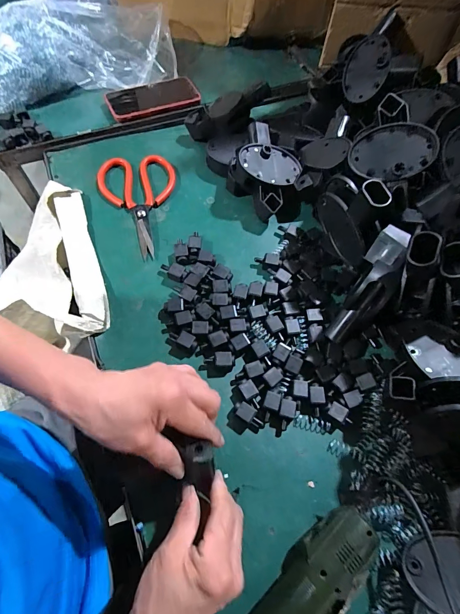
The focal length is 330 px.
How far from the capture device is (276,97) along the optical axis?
0.59 meters

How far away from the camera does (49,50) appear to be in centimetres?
52.3

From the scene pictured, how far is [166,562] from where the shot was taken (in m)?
0.26

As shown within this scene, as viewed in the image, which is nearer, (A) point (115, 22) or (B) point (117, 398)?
(B) point (117, 398)

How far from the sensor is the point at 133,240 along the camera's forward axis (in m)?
0.47

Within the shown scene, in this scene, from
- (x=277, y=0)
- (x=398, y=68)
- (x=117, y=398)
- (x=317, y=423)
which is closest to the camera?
(x=117, y=398)

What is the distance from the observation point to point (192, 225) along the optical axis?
493 mm

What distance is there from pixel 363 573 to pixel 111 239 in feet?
1.55

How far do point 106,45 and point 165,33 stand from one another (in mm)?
114

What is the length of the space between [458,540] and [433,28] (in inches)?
26.34

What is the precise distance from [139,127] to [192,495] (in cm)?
55.4

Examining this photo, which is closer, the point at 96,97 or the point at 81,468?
the point at 81,468

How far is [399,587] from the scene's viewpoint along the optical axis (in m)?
0.30

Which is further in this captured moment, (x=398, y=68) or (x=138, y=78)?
(x=138, y=78)

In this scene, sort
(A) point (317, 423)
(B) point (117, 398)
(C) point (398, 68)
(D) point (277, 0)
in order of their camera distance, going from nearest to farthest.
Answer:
(B) point (117, 398)
(A) point (317, 423)
(C) point (398, 68)
(D) point (277, 0)

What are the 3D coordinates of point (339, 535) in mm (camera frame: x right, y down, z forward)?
(98, 205, 298)

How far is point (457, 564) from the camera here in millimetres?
286

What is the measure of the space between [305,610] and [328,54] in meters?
0.71

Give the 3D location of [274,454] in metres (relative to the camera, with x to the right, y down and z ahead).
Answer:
(0.049, 0.160, 0.361)

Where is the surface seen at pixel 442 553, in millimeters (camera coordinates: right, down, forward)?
(187, 217, 293)

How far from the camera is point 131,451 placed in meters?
0.26

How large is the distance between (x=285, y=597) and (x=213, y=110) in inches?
25.26

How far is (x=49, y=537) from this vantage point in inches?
12.18
